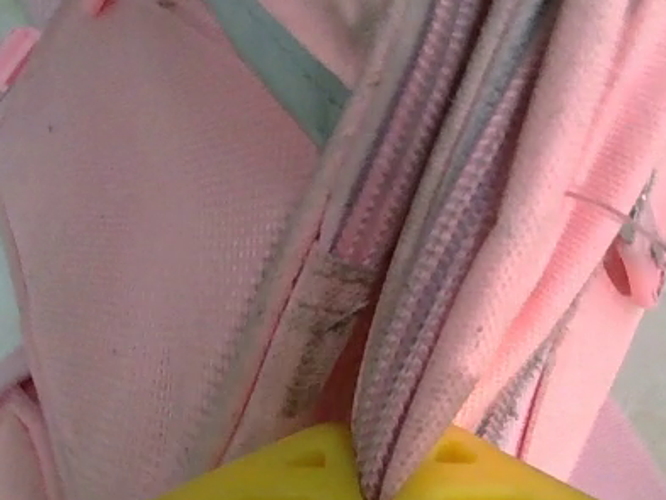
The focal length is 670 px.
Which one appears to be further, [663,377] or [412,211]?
[663,377]

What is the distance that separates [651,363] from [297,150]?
0.174 metres

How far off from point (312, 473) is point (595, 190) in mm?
46

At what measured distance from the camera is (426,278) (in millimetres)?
74

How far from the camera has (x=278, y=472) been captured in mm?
77

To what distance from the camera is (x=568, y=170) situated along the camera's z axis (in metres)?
0.071

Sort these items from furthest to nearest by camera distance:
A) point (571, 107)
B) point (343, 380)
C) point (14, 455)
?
point (14, 455)
point (343, 380)
point (571, 107)

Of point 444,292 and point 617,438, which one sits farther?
point 617,438

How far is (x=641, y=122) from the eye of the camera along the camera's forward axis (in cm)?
7.5

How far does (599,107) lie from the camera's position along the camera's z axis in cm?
7.1

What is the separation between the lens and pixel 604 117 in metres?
0.073

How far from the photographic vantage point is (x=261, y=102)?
0.113 metres

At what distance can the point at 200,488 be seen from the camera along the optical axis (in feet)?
0.243

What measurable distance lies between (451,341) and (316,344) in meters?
0.023

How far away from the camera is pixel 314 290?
3.35 inches

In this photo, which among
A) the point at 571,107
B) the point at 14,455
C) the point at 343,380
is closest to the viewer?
the point at 571,107

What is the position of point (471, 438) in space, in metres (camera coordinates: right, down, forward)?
(0.017, 0.023, 0.082)

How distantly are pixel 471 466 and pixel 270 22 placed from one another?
0.075m

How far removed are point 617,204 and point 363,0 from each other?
46 millimetres

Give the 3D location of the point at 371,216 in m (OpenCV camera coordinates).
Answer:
(0.005, -0.004, 0.081)

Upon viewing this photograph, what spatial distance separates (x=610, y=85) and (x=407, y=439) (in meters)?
0.045

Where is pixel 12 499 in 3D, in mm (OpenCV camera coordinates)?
(-91, 71, 198)
